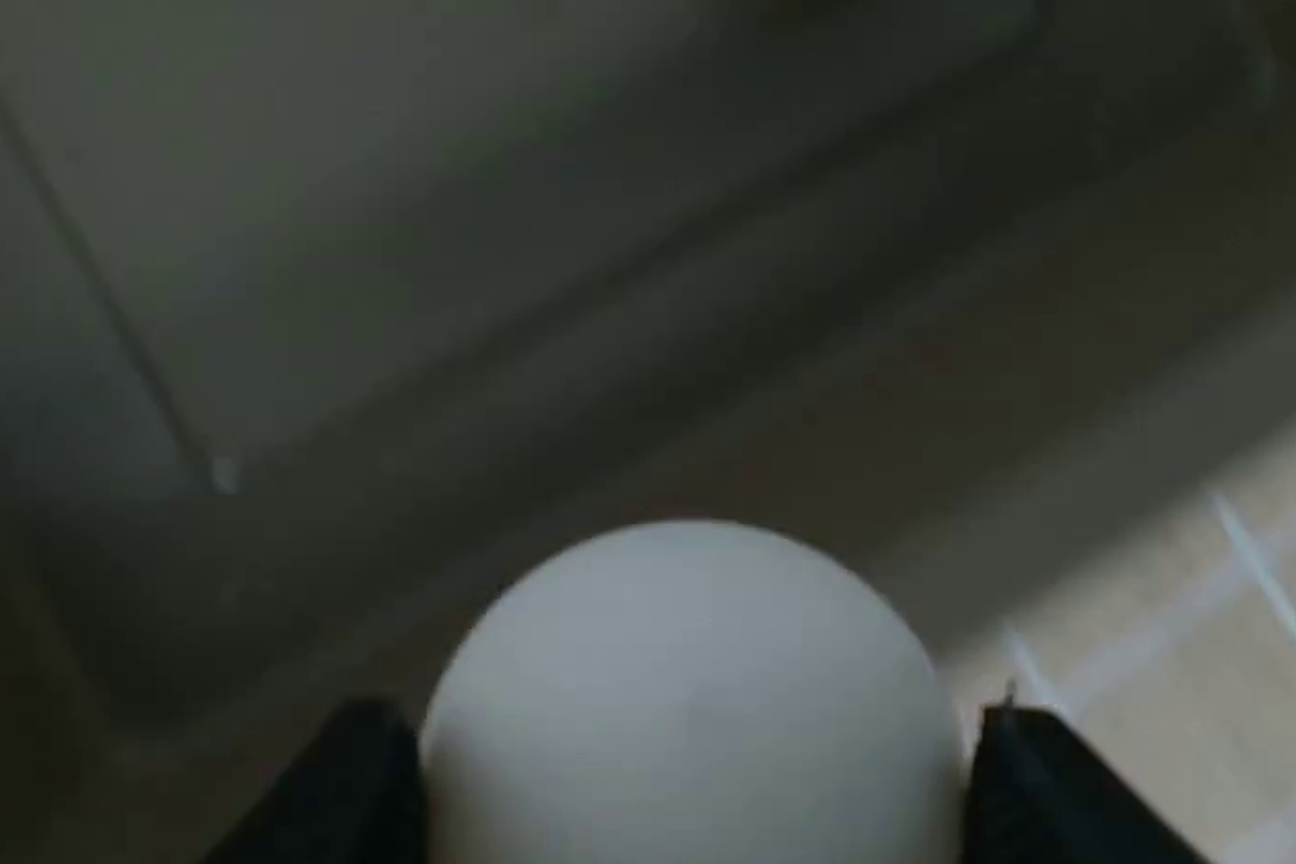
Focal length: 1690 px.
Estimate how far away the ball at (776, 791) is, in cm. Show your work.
Real size ≈ 3.5 cm
Edge pixels: (430, 797), (963, 788)
Size in the image = sqrt((963 - 430)^2 + (797 - 788)^2) = 533 px
Depth = focal length * real size / size in the image = 1690 * 3.5 / 533 = 11.1 cm
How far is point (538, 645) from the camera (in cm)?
11.0
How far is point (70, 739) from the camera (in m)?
0.254
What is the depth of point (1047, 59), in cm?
31.2
